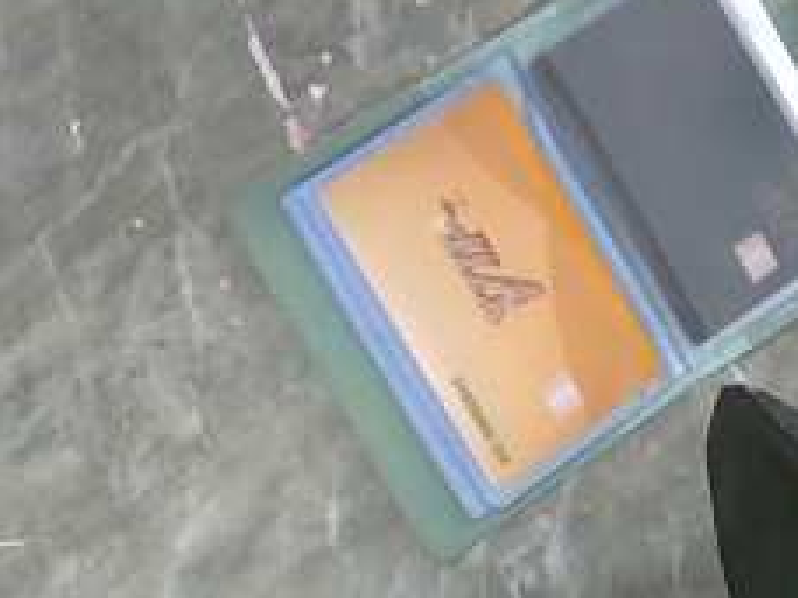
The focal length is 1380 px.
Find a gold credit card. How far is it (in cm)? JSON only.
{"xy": [453, 218], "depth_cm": 33.9}
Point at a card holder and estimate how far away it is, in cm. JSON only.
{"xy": [554, 236], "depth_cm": 34.5}
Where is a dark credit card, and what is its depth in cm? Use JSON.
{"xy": [656, 89], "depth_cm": 35.2}
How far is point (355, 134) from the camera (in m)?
0.339
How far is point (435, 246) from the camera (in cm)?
33.8
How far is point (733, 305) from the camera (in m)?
0.356
